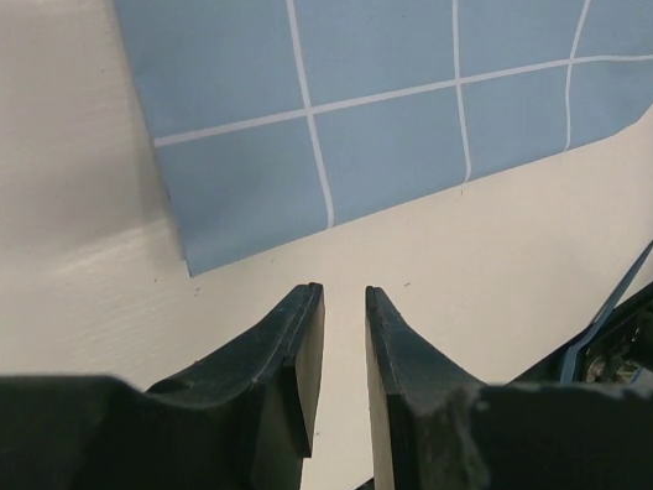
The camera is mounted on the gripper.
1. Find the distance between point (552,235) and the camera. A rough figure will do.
0.35 meters
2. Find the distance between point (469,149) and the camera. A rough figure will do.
0.27 meters
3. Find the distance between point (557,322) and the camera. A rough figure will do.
0.40 meters
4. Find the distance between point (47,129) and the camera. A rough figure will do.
0.17 meters
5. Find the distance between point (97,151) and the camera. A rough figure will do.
0.18 meters
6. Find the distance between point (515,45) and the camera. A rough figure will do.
0.26 meters
